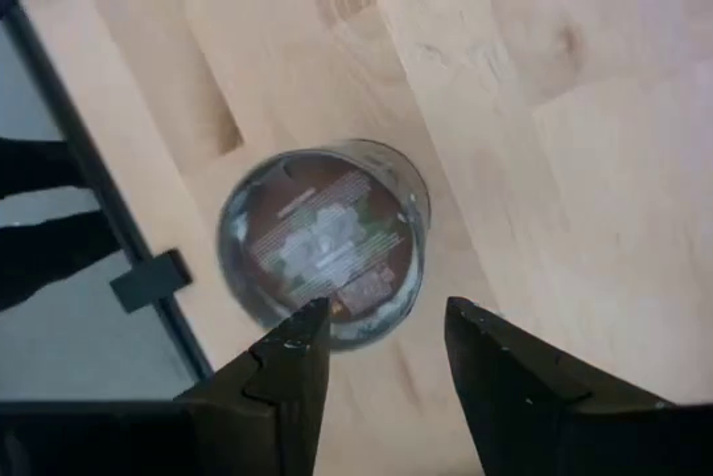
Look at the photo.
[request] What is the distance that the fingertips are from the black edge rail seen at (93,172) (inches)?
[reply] 10.1 in
